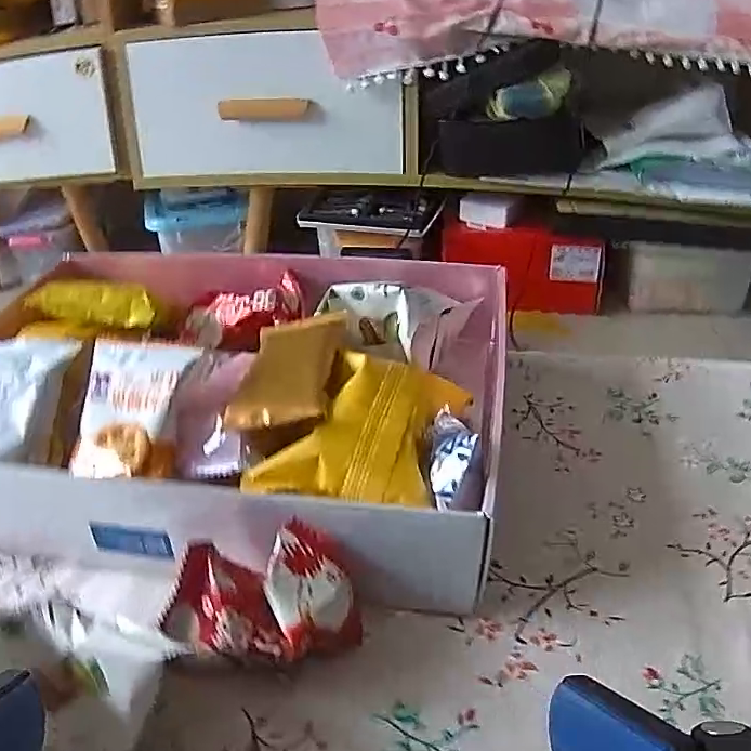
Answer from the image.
**If this photo were flipped top-to-bottom, which side of the red snack packet at pixel (x=308, y=585) would the blue label at pixel (x=110, y=537) be on: right or left?**
left

**To shift a digital zoom from framing the blue label at pixel (x=110, y=537) to framing the red snack packet at pixel (x=308, y=585), which horizontal direction must the view pan in the image, right or left?**
right

